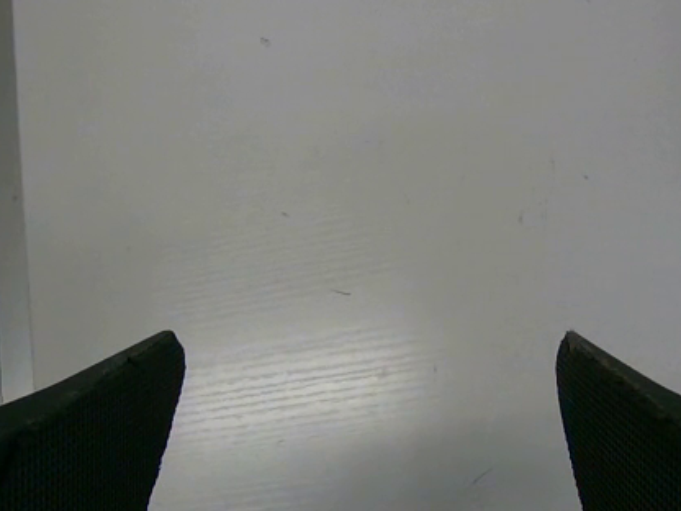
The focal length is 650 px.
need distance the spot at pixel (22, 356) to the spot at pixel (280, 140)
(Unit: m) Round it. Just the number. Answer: 0.19
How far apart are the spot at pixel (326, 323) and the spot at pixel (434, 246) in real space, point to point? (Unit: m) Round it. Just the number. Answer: 0.08
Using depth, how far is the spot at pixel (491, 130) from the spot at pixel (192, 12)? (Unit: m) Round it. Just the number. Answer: 0.20
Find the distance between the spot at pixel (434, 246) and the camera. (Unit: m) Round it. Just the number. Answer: 0.37
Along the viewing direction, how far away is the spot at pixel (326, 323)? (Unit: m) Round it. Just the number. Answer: 0.36
